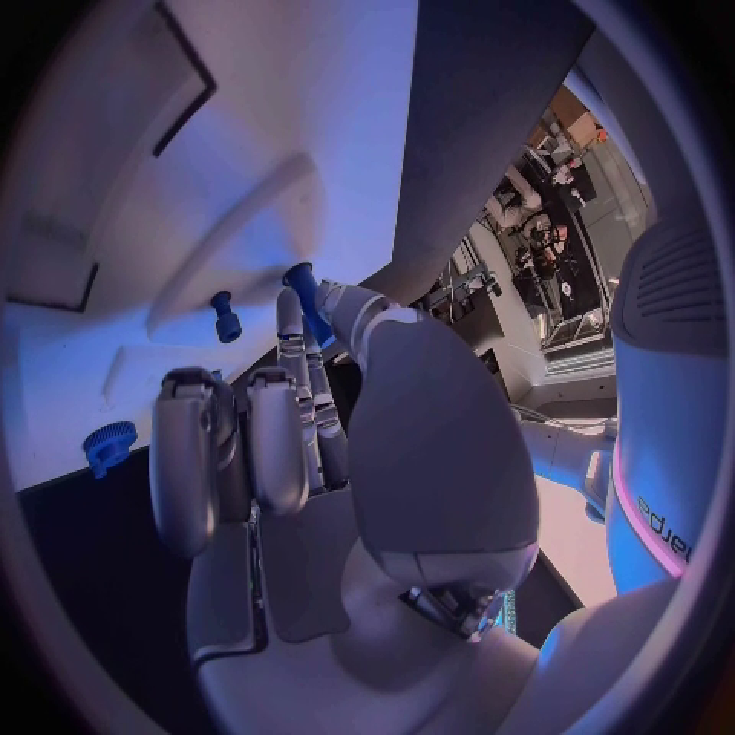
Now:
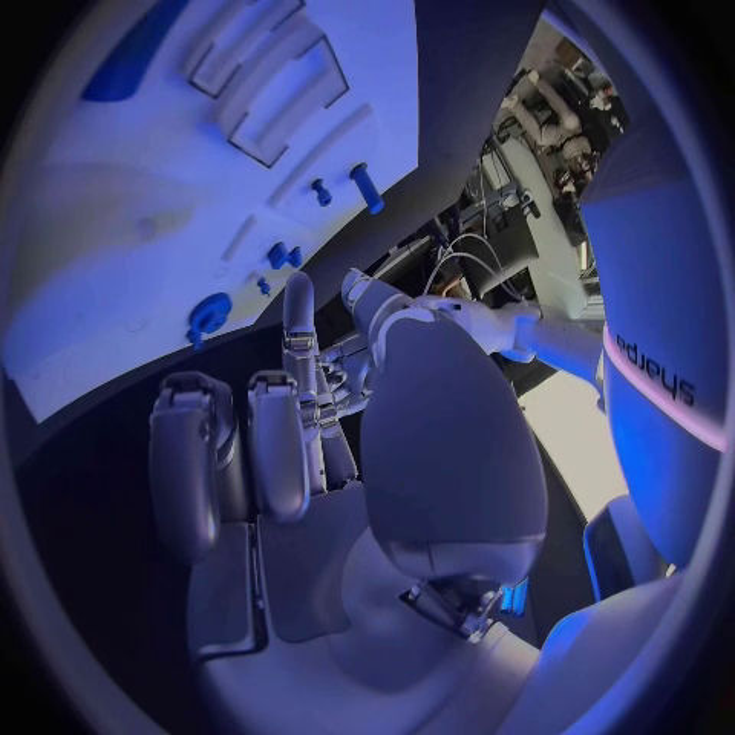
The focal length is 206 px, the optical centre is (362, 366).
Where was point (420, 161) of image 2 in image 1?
[394, 255]
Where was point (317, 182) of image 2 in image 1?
[220, 298]
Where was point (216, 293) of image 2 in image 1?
[111, 423]
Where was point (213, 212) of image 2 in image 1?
[56, 353]
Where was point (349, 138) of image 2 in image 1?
[271, 220]
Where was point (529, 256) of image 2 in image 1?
[493, 336]
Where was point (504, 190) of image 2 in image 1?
[470, 274]
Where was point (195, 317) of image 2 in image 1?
[90, 448]
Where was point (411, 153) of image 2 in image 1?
[383, 245]
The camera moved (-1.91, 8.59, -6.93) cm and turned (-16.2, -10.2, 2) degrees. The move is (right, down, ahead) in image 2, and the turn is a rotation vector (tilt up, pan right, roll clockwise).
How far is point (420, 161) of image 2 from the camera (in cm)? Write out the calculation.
Match in image 1: (394, 255)
Lens distortion: too large to triangulate
Depth ~ 24.1 cm
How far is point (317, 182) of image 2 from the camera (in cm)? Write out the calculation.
Match in image 1: (220, 298)
Lens distortion: too large to triangulate
Depth ~ 16.3 cm
